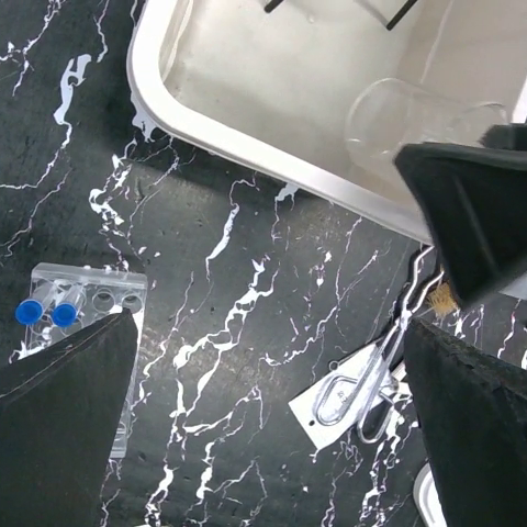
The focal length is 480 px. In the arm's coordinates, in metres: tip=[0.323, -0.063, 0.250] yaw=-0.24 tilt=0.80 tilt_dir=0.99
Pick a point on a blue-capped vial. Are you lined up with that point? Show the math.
Blue-capped vial: at (31, 307)
Where the gripper would land, going straight down: (172, 251)
Gap right in the image ≈ -0.090 m
Gap up in the image ≈ -0.020 m
Image right, in the arm's axes = (cos(yaw), sin(yaw)) = (cos(-0.24), sin(-0.24)) = (0.971, -0.238)
Image up, in the arm's axes = (-sin(yaw), cos(yaw)) = (0.238, 0.971)
Move = gap right · image right + gap up · image up = -0.090 · (0.971, -0.238) + (-0.020) · (0.238, 0.971) = (-0.092, 0.002) m
Target = tip + move = (0.323, -0.063) + (-0.092, 0.002) = (0.231, -0.061) m
Distance to move = √((-0.092)² + 0.002²) = 0.092 m
Lined up (within 0.02 m)? 0.092 ≥ 0.02, so no
